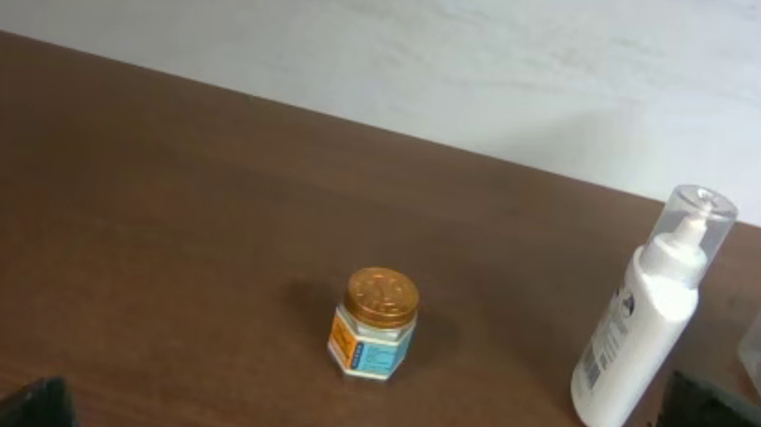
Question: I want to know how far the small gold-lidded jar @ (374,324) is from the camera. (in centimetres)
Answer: 30.2 centimetres

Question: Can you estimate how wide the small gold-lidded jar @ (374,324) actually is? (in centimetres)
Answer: 4.1 centimetres

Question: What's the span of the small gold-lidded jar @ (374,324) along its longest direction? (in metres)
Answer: 0.059 metres

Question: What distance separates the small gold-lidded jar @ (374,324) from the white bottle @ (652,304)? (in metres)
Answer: 0.134 metres

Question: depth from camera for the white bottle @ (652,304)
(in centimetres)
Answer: 28.1 centimetres

